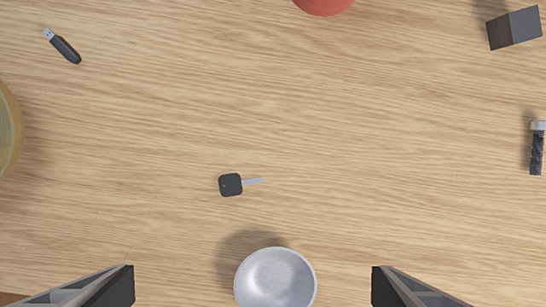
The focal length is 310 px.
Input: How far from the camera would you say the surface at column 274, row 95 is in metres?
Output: 0.351 m
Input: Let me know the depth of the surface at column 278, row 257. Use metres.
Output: 0.372 m
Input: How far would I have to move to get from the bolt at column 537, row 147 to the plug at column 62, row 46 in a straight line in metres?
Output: 0.543 m
